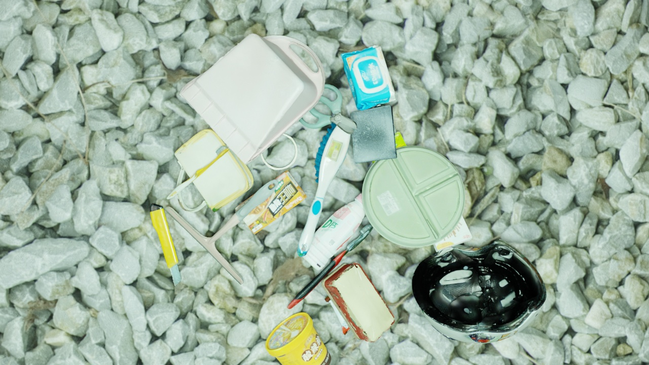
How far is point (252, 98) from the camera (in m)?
0.956
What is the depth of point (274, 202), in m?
1.030
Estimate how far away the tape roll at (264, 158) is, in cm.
107.0
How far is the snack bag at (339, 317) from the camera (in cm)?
108.7
